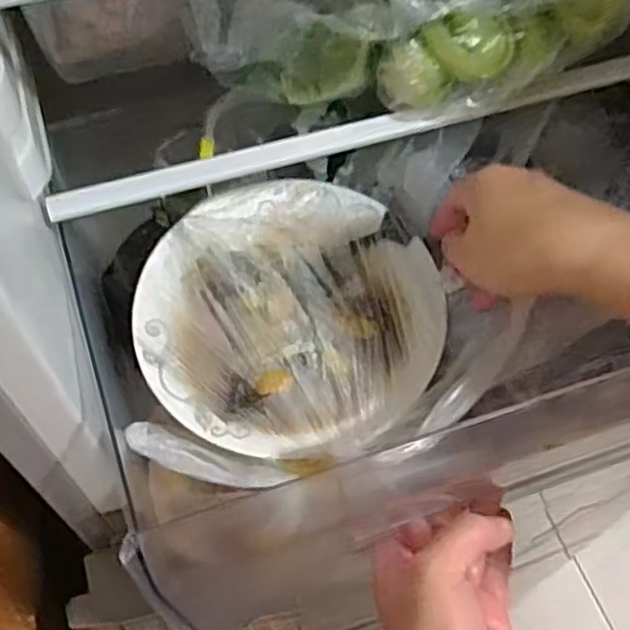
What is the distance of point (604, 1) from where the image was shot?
1.416ft

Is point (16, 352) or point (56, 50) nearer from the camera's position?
point (16, 352)

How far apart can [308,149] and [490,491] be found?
241 millimetres

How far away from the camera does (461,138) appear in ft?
1.59

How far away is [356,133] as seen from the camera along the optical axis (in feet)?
1.57

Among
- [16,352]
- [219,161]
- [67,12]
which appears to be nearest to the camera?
[16,352]

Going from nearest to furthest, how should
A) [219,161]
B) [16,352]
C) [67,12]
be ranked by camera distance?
[16,352]
[67,12]
[219,161]

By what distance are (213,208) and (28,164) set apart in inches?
5.41

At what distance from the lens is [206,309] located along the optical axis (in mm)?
467

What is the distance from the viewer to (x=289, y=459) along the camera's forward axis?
1.387 feet

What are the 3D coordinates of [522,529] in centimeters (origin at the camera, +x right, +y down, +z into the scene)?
(42.0, 43.8, 147.1)

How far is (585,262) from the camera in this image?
323 millimetres

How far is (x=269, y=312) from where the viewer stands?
459 mm

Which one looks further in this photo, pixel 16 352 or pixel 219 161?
pixel 219 161

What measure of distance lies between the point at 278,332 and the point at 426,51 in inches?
7.37

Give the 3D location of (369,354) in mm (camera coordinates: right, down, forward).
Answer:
(33, 26, 449)

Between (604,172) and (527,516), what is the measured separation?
3.799 ft

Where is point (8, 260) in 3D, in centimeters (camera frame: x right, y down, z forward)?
(-14.2, -2.4, 33.8)

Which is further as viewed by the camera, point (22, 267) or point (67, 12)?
point (67, 12)

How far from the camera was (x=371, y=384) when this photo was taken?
1.456ft

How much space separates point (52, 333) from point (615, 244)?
0.910 feet

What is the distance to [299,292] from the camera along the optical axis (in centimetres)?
47.0

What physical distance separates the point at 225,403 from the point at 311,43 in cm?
21.1
